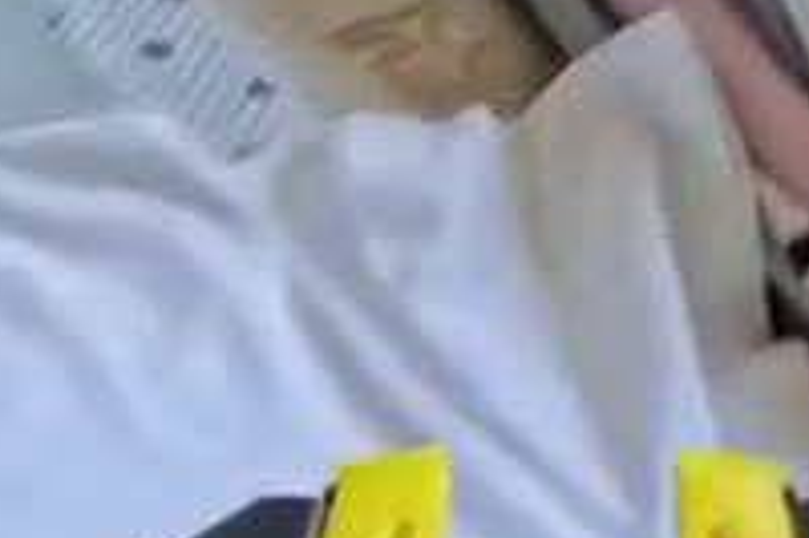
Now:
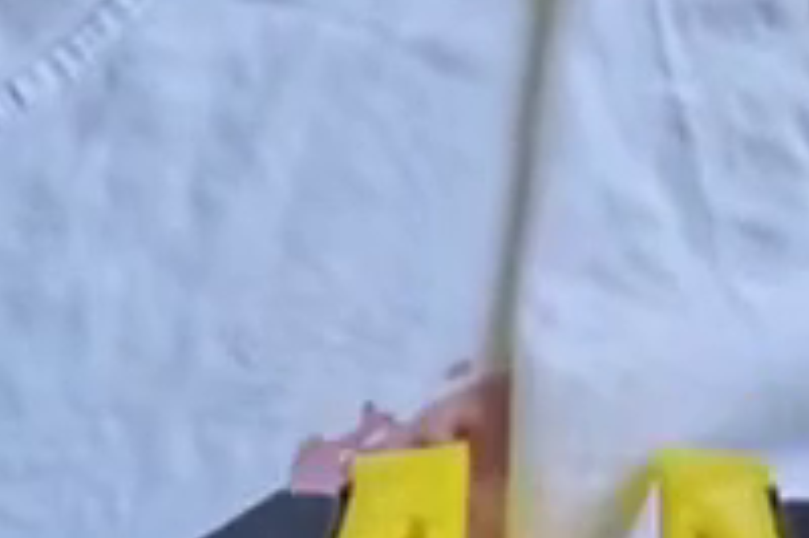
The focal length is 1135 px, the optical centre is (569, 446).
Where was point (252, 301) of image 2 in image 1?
out of view
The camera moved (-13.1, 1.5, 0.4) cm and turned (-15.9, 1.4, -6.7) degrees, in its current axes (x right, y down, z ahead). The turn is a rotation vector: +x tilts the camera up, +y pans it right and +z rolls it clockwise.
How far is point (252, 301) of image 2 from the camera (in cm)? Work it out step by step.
Match in image 1: out of view, so can't triangulate
Estimated depth ~ 17.9 cm
